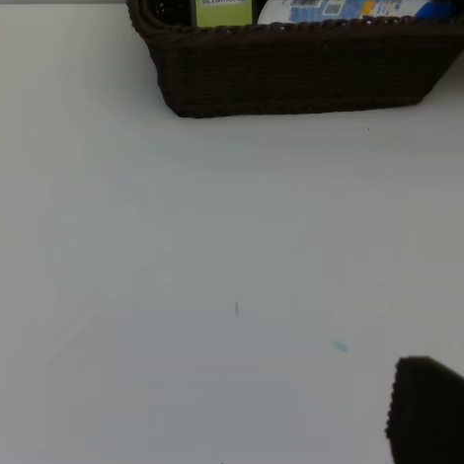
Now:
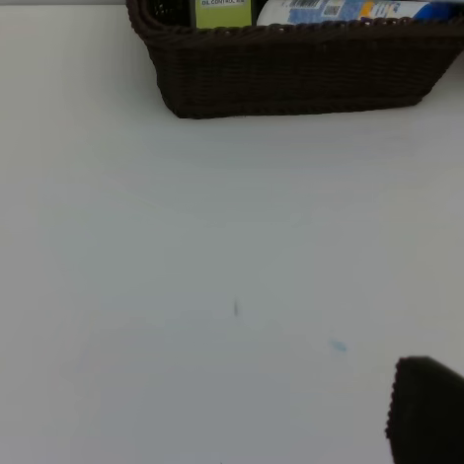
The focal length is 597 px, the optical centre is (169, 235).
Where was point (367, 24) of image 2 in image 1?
[368, 22]
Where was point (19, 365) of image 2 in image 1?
[19, 365]
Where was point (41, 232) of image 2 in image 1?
[42, 231]
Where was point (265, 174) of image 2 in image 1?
[265, 173]
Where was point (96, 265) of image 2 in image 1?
[96, 264]
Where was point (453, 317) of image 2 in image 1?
[454, 317]
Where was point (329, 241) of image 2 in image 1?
[330, 240]
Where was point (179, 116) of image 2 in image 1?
[179, 116]
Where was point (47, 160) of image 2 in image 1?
[48, 159]
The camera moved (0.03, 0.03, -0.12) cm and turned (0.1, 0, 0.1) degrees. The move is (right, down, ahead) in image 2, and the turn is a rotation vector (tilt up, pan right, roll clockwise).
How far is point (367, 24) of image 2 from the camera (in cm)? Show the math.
Match in image 1: (368, 22)
Lens distortion: small
Corrected for the turn = (368, 22) rotated by (-0.1, 0, -0.1) degrees = (368, 23)
Shift in x = 368 − 367 = 1 px, too small to triangulate
Estimated depth ≈ 48.8 cm
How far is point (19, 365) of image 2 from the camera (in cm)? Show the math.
Match in image 1: (19, 365)
Lens distortion: small
Corrected for the turn = (19, 365) rotated by (-0.1, 0, -0.1) degrees = (19, 366)
Shift in y = 366 − 365 = 1 px, too small to triangulate
Estimated depth ≈ 42.3 cm
